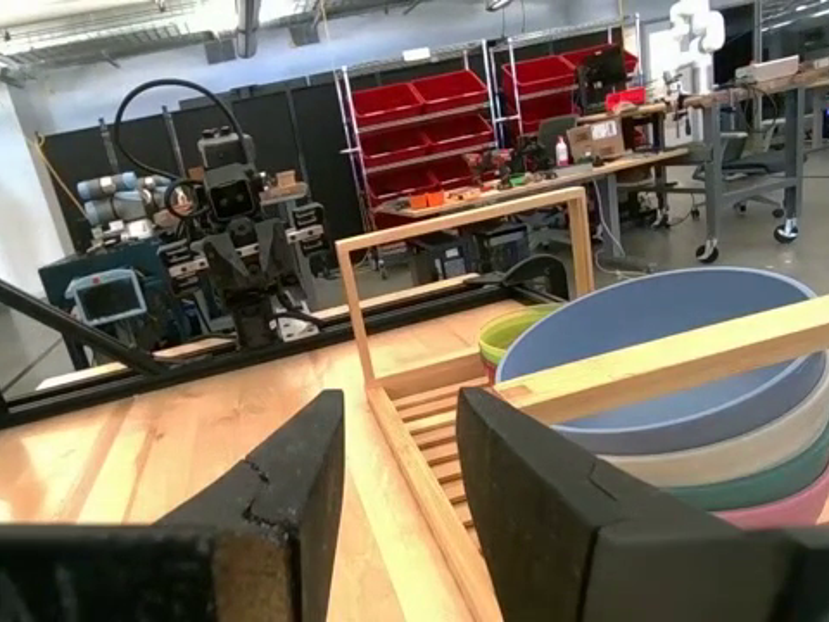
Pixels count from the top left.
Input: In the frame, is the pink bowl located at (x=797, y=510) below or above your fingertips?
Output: below
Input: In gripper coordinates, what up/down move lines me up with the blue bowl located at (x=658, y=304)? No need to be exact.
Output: down: 5 cm
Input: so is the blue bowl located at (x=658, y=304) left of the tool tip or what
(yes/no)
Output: no
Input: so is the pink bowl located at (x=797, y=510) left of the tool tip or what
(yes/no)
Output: no
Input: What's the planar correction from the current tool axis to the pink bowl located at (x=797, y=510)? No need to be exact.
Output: right: 18 cm, down: 10 cm
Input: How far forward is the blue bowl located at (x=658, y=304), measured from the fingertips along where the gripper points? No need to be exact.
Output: approx. 21 cm
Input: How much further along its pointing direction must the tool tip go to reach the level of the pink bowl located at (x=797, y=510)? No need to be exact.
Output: approx. 9 cm
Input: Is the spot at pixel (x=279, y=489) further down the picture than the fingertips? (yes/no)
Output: yes
